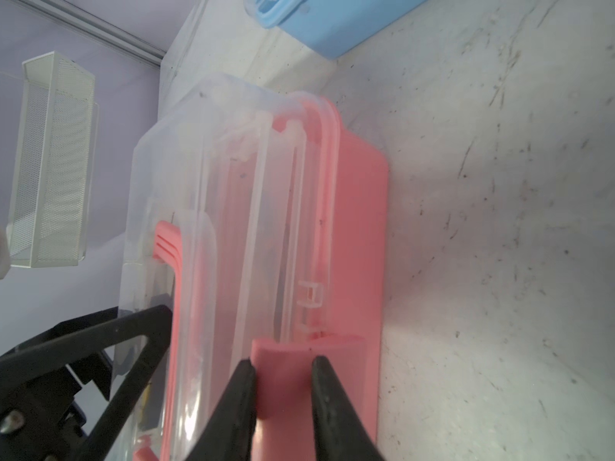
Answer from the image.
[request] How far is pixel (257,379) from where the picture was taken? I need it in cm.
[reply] 8.4 centimetres
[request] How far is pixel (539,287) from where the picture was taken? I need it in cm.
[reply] 13.0 centimetres
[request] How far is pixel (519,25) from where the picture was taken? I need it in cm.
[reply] 14.1 centimetres
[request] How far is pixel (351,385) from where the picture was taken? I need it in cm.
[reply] 10.2 centimetres
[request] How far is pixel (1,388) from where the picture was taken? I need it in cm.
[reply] 9.3 centimetres
